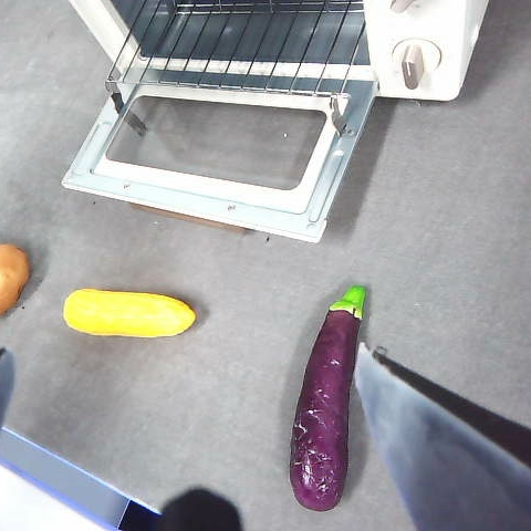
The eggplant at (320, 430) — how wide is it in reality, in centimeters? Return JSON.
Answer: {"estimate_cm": 3.4}
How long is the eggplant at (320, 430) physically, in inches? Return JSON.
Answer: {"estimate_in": 5.9}
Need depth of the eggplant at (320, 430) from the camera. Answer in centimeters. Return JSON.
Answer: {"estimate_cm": 35.1}
